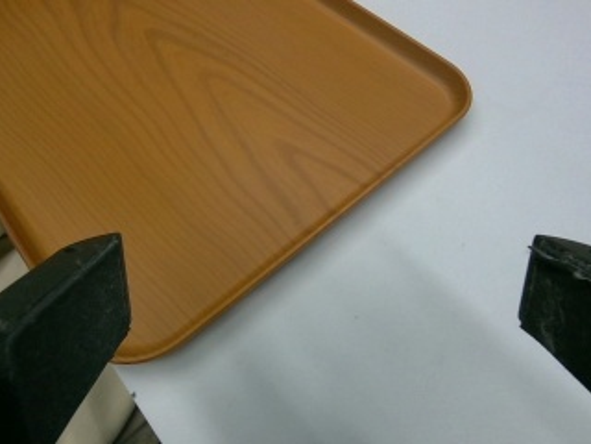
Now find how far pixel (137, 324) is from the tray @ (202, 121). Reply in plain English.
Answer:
Around 12.6 centimetres.
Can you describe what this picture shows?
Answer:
An empty brown tray with a wood-grain pattern and rounded corners rests on a white surface, with two dark gripper fingers visible at the left and right edges.
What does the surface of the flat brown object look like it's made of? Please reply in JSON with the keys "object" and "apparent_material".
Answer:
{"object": "brown tray", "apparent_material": "wood or a wood-look laminate"}
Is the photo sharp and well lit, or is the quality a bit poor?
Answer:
It is fairly well lit but a little soft and grainy.
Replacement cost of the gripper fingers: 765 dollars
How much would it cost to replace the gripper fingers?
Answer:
765 dollars
